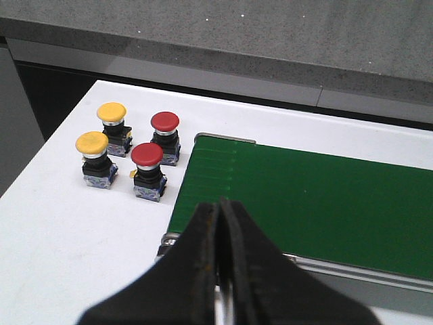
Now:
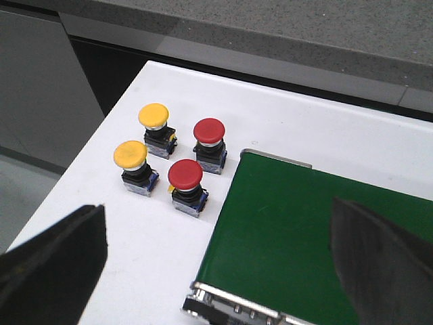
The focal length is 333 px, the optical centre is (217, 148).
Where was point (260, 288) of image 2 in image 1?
hidden
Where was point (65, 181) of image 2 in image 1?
[20, 182]
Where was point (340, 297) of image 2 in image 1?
[291, 232]
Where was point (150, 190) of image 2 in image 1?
[110, 182]
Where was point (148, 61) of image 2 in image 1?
[97, 80]
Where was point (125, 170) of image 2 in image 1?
[87, 159]
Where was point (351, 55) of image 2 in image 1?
[276, 63]
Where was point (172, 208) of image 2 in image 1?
[133, 196]
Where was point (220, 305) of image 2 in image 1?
hidden
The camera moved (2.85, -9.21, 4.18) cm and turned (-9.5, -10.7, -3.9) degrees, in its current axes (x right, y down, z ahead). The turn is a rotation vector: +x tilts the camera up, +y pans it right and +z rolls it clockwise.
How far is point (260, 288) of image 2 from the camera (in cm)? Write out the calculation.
Match in image 1: hidden, so can't triangulate
Depth ≈ 29.6 cm
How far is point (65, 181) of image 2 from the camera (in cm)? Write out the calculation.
Match in image 1: (20, 182)
Lens distortion: small
Corrected for the turn = (20, 182) rotated by (9.5, 10.7, 3.9) degrees = (97, 116)
Parallax in y = 116 − 181 = -65 px
Pixels from centre = 116 − 148 = -32 px
Depth = (focal length × move down − pixels from centre × move ahead) / parallax = (333 × (-9.21) − (-32) × 4.18) / (-65) = (-3066.93 − (-133.76)) / (-65) = -2933.17 / (-65) = 45.1 cm
